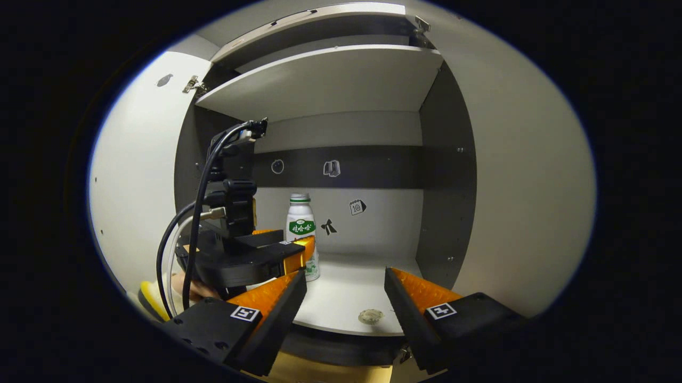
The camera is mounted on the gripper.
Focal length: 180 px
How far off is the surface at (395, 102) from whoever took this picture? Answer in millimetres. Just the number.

318

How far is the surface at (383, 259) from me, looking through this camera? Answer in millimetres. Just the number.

388

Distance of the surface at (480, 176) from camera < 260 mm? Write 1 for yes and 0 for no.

1

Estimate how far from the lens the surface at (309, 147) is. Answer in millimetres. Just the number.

412

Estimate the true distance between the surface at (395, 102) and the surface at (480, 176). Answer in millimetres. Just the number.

307

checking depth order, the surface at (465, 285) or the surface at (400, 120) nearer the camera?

surface at (465, 285)

